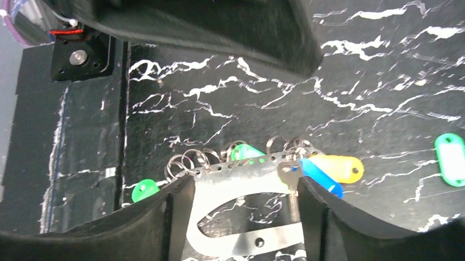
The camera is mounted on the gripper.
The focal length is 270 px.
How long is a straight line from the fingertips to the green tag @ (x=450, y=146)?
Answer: 20.3 cm.
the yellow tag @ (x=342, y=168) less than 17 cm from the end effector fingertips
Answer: Yes.
